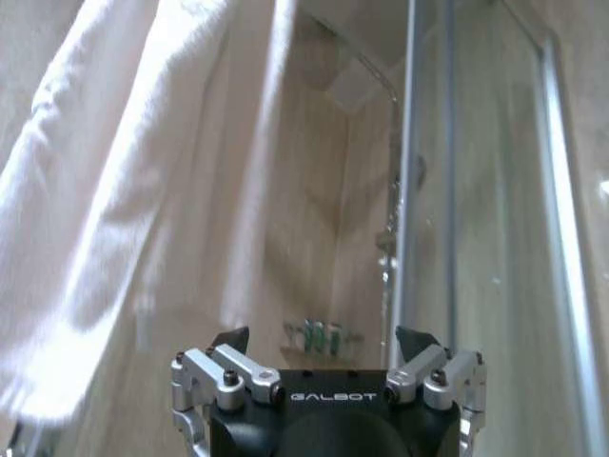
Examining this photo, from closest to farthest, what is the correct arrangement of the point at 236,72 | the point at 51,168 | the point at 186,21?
the point at 51,168 → the point at 186,21 → the point at 236,72

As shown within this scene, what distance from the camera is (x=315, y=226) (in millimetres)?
1364

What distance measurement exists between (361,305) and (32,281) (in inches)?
39.71

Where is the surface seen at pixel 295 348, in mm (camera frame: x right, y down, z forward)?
(-44, 332, 1191)

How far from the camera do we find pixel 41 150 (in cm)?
27.6

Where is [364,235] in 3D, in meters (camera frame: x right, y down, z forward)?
(0.237, 0.006, 1.270)

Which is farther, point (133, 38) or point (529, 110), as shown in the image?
point (529, 110)

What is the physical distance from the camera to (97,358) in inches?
10.41

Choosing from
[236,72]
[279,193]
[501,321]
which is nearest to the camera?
[236,72]

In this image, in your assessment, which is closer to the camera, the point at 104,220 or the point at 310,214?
the point at 104,220

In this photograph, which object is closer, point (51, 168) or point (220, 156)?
point (51, 168)

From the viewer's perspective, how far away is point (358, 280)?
4.016 ft

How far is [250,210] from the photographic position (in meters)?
0.366

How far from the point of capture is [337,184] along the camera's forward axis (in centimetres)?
147.1

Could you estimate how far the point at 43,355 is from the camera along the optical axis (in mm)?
262

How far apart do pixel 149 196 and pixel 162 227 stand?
0.080 ft

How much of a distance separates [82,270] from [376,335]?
91.4 cm

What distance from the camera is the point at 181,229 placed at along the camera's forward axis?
0.309m

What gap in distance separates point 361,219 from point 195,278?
41.69 inches

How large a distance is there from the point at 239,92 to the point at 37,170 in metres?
0.206

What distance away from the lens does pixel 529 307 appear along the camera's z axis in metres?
0.531

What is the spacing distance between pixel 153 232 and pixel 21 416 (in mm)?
145

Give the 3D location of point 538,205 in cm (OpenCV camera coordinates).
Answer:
(40.2, -3.7, 53.5)
